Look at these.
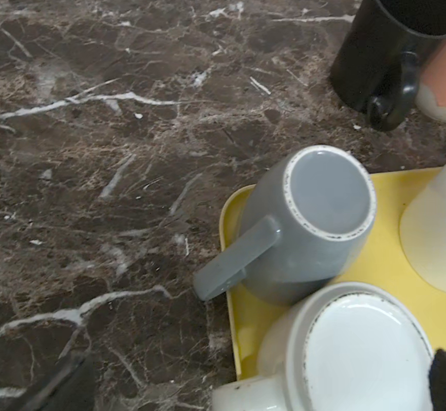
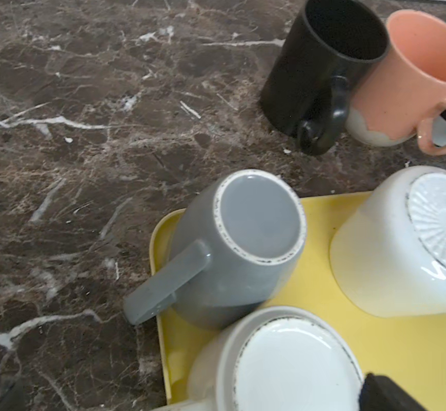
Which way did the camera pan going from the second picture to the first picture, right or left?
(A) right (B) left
(B)
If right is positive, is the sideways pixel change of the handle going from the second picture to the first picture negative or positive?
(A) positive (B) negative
(A)
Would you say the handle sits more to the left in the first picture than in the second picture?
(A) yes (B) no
(B)
